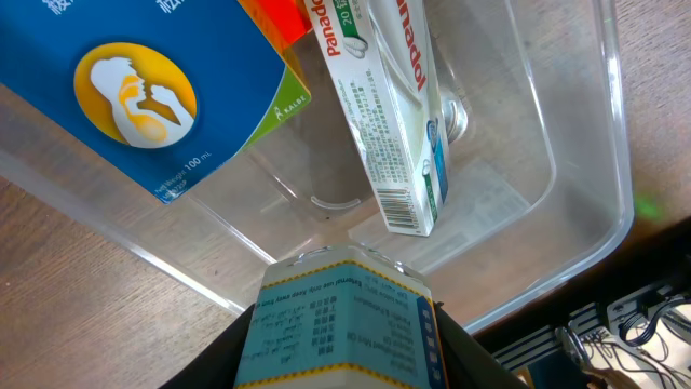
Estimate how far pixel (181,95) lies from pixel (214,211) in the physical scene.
13.1cm.
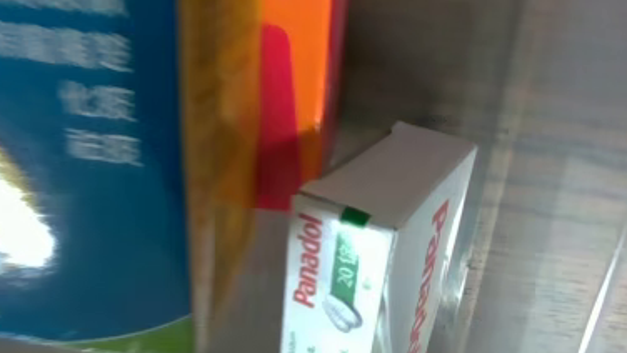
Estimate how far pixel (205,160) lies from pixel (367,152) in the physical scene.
5.2cm.
